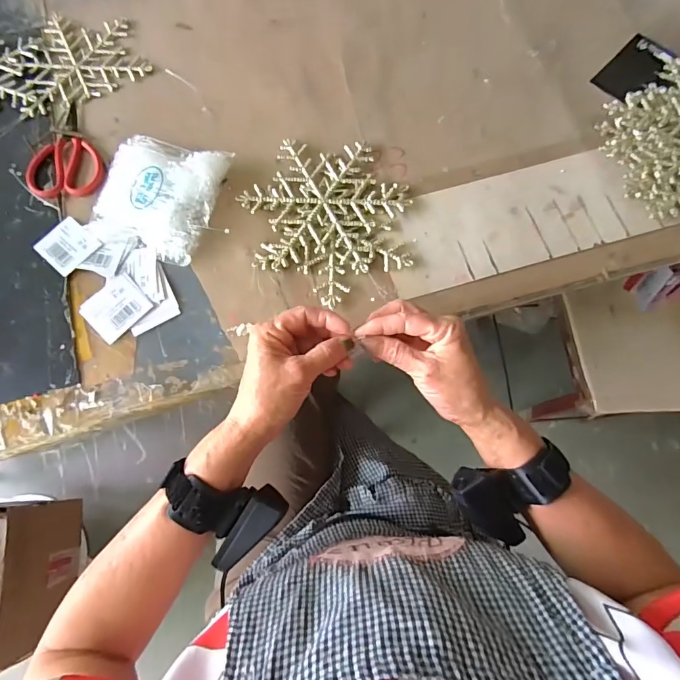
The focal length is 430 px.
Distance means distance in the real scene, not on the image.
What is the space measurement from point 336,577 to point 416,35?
628 millimetres

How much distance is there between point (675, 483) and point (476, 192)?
1077 mm

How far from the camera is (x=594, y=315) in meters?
0.720

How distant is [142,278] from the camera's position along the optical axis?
43.8 centimetres

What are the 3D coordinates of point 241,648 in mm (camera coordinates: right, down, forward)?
(-57, 175, 244)

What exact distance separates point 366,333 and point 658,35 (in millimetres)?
659

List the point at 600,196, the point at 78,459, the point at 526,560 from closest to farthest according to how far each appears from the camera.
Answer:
the point at 526,560
the point at 600,196
the point at 78,459

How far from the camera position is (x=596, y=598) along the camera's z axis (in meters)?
0.256

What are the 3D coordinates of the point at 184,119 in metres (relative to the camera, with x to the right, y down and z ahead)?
(-0.190, -0.269, 0.500)

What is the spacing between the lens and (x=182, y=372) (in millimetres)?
416

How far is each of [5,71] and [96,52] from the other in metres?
0.115

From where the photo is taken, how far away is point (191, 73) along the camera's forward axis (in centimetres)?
52.6

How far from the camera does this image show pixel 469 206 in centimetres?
48.0

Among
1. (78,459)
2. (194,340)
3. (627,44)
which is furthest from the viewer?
(78,459)

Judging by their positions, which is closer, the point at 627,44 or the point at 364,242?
the point at 364,242

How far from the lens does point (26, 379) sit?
1.334ft

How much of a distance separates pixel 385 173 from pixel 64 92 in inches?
16.42

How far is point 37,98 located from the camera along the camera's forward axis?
50.3cm

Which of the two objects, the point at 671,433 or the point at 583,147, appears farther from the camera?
the point at 671,433

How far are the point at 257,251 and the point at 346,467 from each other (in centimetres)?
27.8

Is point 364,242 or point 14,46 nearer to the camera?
point 364,242

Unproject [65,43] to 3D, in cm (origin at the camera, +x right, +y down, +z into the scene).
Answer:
(-36.3, -39.2, 53.1)

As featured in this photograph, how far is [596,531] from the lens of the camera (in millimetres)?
350
